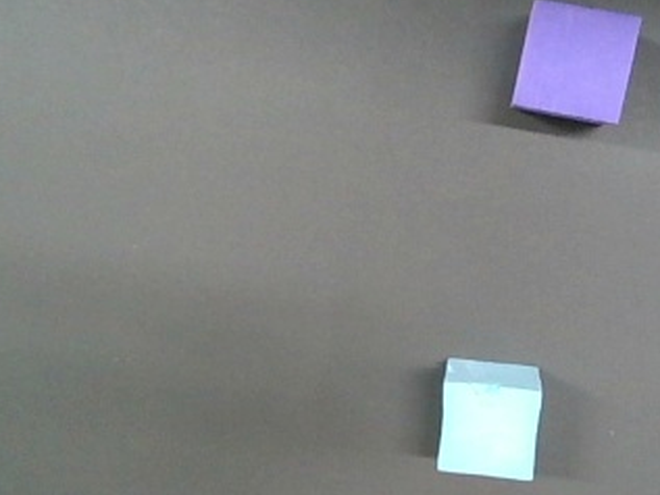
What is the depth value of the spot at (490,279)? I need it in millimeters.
Estimated at 541 millimeters.
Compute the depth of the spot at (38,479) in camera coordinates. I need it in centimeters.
Approximately 62.4 centimeters.
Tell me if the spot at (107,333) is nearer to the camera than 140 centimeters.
Yes
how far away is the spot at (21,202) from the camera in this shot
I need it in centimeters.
Around 59.7 centimeters.
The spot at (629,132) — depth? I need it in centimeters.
Around 51.3 centimeters.
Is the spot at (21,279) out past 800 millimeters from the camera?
No
